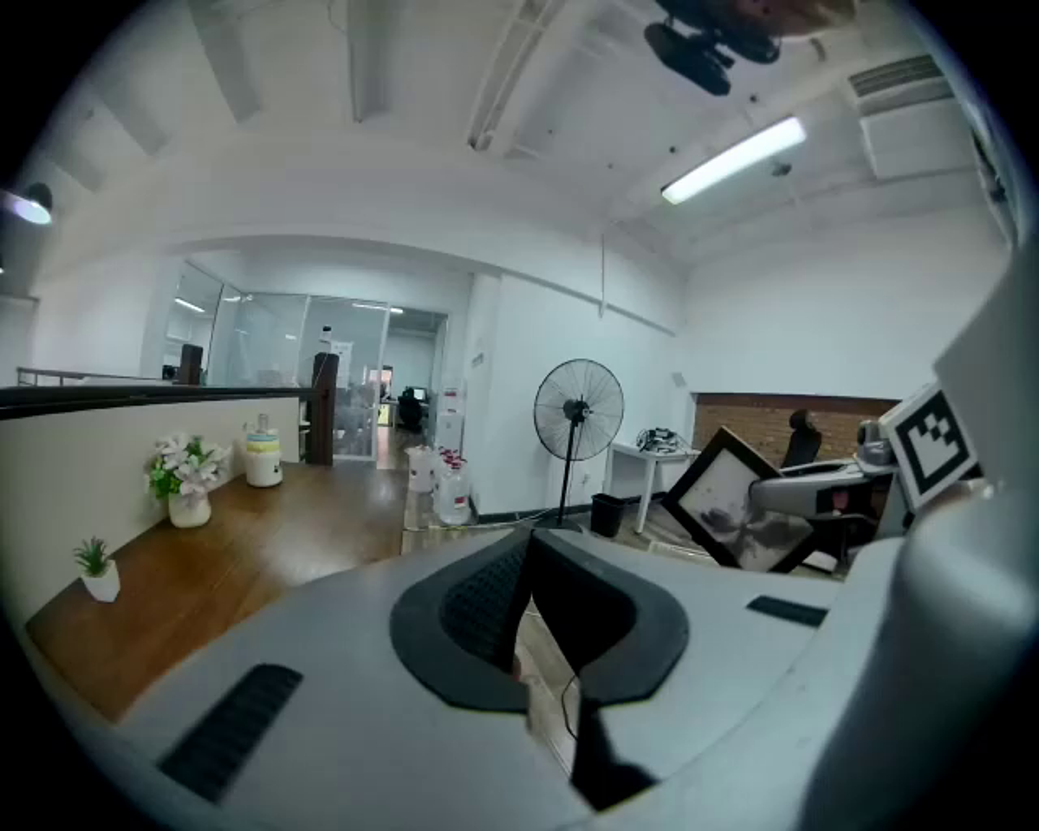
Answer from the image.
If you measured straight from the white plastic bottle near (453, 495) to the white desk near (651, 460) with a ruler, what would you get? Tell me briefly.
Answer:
Straight line: 1.662 m.
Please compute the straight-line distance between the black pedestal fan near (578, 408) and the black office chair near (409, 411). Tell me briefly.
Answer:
roughly 3.250 m
